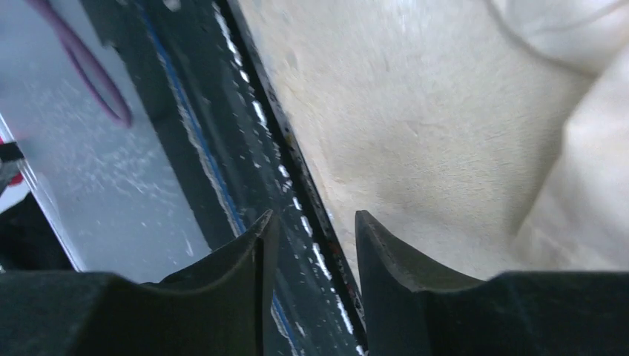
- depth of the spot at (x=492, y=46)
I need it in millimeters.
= 111
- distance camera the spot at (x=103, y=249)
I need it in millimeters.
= 427
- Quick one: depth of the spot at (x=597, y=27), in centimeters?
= 9.5
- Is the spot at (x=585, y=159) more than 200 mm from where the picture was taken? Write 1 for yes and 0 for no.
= 0
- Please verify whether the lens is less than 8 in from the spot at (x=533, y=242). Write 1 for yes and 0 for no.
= 1
